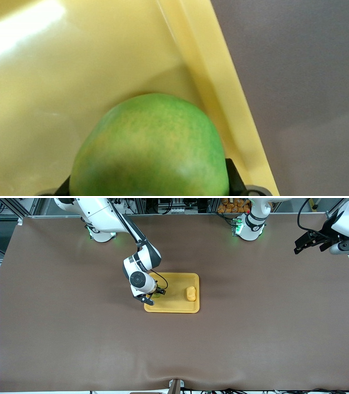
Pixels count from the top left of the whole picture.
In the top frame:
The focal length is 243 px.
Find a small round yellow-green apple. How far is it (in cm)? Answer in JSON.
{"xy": [151, 161], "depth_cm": 10.5}
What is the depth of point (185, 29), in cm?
12.4
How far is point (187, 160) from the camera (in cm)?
10.7
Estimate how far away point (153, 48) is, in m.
0.146
